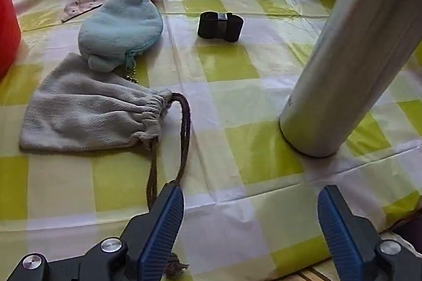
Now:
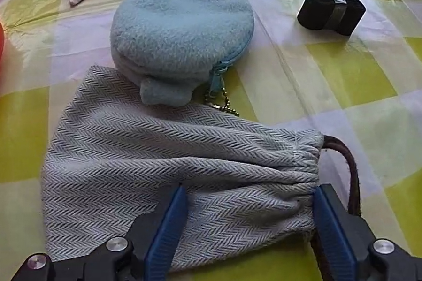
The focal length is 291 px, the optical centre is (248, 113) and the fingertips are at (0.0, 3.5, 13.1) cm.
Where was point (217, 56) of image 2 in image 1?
[128, 46]
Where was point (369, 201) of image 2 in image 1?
[206, 132]
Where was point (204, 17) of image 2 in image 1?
[129, 28]
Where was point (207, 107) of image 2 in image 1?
[122, 78]
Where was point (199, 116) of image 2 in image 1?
[115, 81]
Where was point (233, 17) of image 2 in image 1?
[146, 28]
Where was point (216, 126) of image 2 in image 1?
[121, 81]
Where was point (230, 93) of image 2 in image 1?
[138, 71]
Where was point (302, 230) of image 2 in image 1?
[141, 137]
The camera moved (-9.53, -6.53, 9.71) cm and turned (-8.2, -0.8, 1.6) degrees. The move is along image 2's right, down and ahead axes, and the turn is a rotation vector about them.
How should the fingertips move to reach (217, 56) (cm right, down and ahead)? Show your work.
In image 1: (128, 46)
Lens distortion: too large to triangulate
Depth ≈ 14.0 cm
Right of the camera = (x - centre x) × depth / focal length = (217 - 248) × 14.0 / 291 = -1.5 cm
Down from the camera = (y - centre y) × depth / focal length = (56 - 113) × 14.0 / 291 = -2.7 cm
From the fingertips = (right, down, depth) - fingertips = (-1.5, -2.7, 14.0) - (0.0, 3.5, 13.1) = (-1.5, -6.2, 0.9) cm
Is that point where the fingertips would close? no
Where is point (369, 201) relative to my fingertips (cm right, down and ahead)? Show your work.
In image 1: (206, 132)
Lens distortion: too large to triangulate
Depth ≈ 14.3 cm
Right of the camera ≈ 6.6 cm
Down from the camera ≈ 4.8 cm
From the fingertips = (right, down, depth) - fingertips = (6.6, 4.8, 14.3) - (0.0, 3.5, 13.1) = (6.6, 1.3, 1.2) cm
Is that point where the fingertips would close? no
